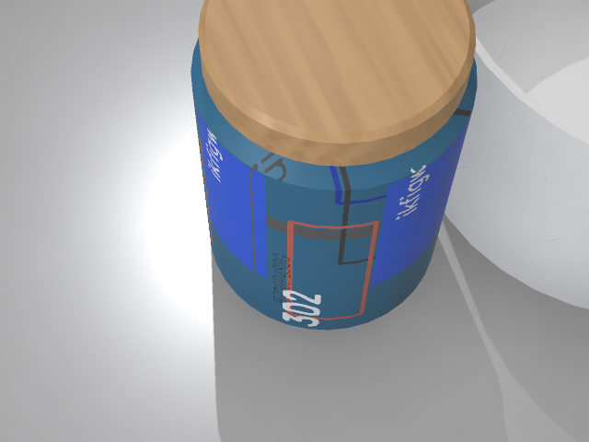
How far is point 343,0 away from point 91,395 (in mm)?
164

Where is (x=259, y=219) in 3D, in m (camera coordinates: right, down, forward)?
(-0.011, 0.000, 0.310)

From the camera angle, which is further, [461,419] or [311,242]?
[461,419]

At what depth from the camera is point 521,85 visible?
42.3 cm

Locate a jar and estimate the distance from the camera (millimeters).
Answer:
(329, 147), 271 millimeters

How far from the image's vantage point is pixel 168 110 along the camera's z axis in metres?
0.419

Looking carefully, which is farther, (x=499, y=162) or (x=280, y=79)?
(x=499, y=162)

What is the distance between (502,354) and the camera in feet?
1.207

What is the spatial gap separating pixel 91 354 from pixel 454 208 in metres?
0.143

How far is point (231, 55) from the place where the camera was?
0.921ft

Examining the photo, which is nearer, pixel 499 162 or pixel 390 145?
pixel 390 145

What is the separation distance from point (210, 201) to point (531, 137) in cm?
10.4

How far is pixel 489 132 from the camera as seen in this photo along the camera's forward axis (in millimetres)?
332

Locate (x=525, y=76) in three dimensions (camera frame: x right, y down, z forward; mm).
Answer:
(96, -59, 425)

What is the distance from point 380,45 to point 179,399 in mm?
148

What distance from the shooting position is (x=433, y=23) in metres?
0.287

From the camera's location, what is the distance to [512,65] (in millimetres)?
428

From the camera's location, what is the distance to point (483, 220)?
14.58 inches
